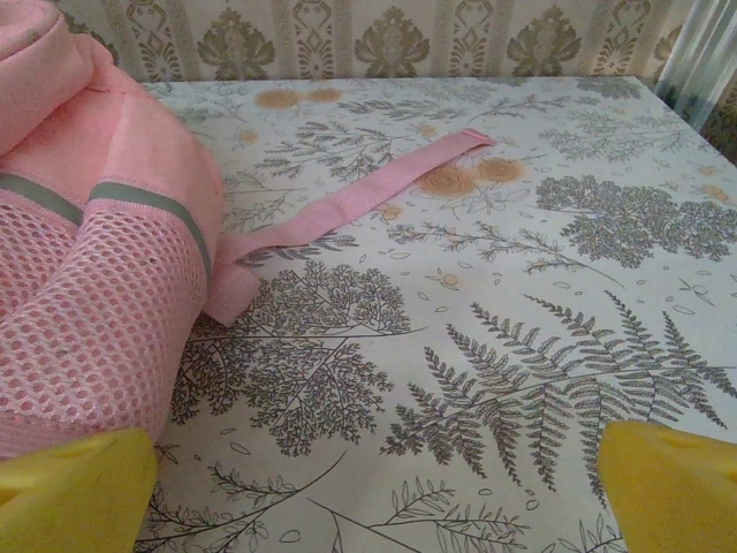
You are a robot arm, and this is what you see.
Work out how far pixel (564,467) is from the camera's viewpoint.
172mm

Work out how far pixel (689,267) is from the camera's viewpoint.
248mm

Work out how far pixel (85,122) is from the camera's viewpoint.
182mm

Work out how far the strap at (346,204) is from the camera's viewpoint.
283mm

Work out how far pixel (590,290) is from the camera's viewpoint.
235mm

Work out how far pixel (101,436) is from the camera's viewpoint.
85mm

